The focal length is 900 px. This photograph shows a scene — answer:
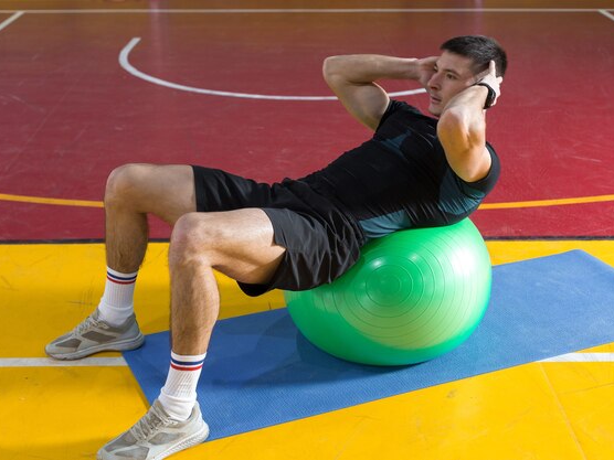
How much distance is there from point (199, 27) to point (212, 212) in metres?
6.92

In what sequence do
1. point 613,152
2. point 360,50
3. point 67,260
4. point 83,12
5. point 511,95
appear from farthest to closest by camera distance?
1. point 83,12
2. point 360,50
3. point 511,95
4. point 613,152
5. point 67,260

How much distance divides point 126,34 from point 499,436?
732 cm

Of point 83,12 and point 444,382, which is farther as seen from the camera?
point 83,12

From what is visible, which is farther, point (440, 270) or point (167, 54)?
point (167, 54)

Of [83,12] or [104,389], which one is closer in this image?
[104,389]

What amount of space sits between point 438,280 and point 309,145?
2.98 meters

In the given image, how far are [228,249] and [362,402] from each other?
0.84 m

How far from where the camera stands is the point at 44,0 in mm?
11382

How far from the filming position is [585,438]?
10.8 ft

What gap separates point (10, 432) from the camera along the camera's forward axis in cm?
330

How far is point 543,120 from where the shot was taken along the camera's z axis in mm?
6814

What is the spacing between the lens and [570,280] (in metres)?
4.44

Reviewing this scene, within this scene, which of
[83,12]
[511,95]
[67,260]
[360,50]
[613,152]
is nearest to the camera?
[67,260]

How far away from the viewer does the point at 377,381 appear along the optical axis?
3.65 meters

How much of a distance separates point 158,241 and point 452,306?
2.01m

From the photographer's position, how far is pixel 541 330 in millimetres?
4005

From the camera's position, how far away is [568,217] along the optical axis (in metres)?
5.21

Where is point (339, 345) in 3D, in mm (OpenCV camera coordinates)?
(133, 474, 3675)

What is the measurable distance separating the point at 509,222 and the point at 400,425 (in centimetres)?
214

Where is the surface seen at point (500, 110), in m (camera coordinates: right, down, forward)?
(1.51, -0.93, 7.03)

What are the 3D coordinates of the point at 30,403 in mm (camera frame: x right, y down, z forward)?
(-1071, 672, 3479)

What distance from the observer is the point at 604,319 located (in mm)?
4085
